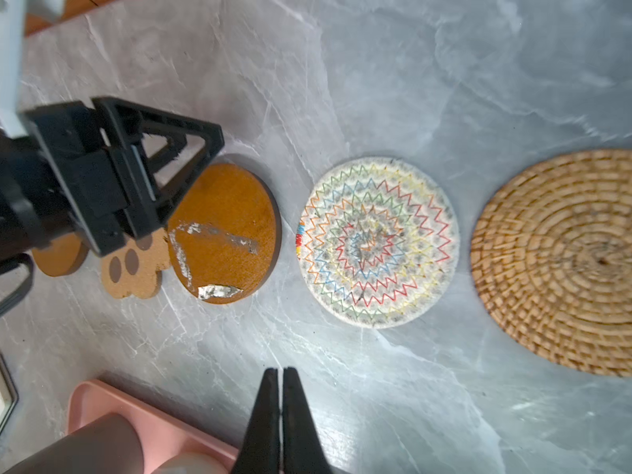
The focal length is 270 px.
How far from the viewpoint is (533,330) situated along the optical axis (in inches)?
6.29

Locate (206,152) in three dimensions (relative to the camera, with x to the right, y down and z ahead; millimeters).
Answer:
(-74, -53, 170)

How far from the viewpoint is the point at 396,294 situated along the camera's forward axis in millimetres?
178

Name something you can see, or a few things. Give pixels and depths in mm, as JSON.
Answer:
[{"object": "small striped tag", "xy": [299, 238], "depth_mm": 197}, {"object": "white woven coaster", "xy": [378, 242], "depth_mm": 181}, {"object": "glossy brown disc", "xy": [227, 234], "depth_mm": 209}]

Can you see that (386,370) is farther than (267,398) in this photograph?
Yes

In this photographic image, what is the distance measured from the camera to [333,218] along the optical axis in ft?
0.625

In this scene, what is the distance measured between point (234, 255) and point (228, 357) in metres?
0.083

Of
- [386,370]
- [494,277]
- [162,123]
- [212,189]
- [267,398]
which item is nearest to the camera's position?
[267,398]

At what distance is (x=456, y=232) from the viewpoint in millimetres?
169

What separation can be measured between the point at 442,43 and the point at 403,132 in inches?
2.21

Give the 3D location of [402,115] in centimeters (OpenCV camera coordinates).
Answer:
(5.6, -7.6, 18.5)

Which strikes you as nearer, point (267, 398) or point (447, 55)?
point (267, 398)

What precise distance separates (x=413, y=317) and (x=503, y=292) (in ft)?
0.161

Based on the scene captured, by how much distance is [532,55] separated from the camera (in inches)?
6.53

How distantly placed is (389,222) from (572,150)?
0.099 meters

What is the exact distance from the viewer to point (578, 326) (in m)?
0.154

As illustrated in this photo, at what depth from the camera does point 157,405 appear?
24.1 cm

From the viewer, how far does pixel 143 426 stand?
0.794 ft
